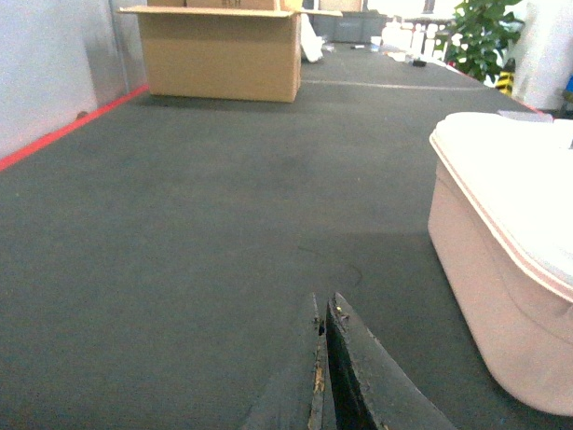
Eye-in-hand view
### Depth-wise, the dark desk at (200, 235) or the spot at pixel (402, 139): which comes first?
dark desk at (200, 235)

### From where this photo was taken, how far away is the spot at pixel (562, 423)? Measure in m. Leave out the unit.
0.291

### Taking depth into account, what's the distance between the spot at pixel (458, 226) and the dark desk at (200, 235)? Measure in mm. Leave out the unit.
322

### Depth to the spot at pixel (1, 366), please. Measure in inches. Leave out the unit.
12.9

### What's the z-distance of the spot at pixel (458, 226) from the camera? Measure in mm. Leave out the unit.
381

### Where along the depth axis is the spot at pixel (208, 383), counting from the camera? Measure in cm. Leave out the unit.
31.8

